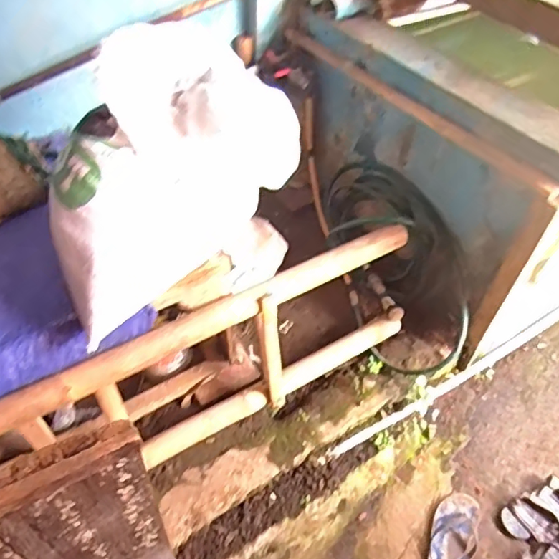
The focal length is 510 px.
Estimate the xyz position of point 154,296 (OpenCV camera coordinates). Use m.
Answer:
(-0.258, 0.036, 1.048)

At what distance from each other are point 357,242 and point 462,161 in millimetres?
366

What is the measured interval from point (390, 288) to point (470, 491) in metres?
0.67

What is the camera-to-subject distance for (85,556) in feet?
2.27

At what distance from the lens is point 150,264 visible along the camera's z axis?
1055 mm

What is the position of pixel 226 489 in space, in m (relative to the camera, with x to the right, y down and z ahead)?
(-0.135, 0.541, 1.281)

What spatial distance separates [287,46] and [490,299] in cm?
102.8

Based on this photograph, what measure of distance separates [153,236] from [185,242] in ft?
0.23

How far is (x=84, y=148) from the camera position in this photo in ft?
3.24

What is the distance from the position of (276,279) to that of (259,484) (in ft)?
1.76

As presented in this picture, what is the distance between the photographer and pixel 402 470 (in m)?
1.50

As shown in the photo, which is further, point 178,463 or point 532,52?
point 532,52

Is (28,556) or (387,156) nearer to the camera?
(28,556)

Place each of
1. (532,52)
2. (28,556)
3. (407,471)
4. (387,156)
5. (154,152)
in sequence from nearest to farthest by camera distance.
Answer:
(28,556)
(154,152)
(407,471)
(387,156)
(532,52)

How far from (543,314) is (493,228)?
1.986 ft

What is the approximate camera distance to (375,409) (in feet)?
4.91

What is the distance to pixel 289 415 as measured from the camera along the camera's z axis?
4.742 feet

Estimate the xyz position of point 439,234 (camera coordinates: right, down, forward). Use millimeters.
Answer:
(479, -131, 1591)

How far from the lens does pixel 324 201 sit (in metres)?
1.89

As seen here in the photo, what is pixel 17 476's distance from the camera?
474mm

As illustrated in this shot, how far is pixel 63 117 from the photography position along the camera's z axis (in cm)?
148.7

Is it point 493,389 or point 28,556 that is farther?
point 493,389

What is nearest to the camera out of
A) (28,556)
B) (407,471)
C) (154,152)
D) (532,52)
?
(28,556)
